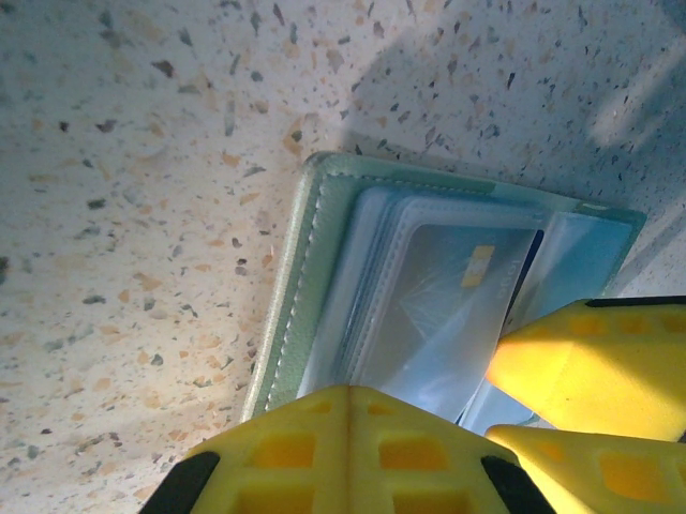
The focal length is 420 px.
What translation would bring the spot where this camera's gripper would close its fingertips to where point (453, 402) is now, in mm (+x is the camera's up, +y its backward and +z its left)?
(-11, -36, -33)

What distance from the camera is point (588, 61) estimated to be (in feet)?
0.36

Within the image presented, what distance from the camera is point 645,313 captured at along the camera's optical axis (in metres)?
0.12

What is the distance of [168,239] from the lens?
2.66 inches

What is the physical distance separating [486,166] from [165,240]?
78 millimetres

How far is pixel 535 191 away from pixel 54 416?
0.407 ft

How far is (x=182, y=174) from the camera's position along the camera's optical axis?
0.212 ft

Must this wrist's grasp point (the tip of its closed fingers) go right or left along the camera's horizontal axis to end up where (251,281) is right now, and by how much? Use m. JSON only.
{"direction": "left", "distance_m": 0.019}

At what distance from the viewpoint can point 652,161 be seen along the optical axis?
0.16 meters

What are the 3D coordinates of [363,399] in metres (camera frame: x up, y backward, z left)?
(-0.028, -0.082, -0.004)

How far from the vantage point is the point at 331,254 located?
3.24 inches

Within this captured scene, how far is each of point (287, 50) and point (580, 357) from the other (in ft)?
0.36

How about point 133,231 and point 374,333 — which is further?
point 374,333

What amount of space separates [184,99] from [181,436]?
0.221 ft

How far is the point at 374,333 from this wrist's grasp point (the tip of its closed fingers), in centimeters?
1.8

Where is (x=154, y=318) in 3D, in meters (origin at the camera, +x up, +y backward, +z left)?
(-0.011, -0.072, 0.033)

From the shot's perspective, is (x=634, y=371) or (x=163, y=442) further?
(x=634, y=371)

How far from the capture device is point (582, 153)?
0.13m

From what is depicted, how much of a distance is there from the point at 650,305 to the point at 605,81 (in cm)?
6.8

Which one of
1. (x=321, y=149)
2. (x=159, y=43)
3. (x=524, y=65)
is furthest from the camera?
(x=524, y=65)

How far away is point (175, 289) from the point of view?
72 millimetres

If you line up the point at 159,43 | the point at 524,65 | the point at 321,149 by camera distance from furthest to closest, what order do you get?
the point at 524,65, the point at 321,149, the point at 159,43

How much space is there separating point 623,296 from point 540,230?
0.13m

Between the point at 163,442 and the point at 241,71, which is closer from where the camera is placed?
the point at 241,71

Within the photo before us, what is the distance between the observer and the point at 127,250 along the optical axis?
65 mm

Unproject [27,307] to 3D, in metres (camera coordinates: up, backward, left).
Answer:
(-0.008, -0.060, 0.046)

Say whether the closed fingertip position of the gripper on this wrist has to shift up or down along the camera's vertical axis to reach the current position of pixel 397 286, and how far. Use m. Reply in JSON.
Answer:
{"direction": "up", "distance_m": 0.028}
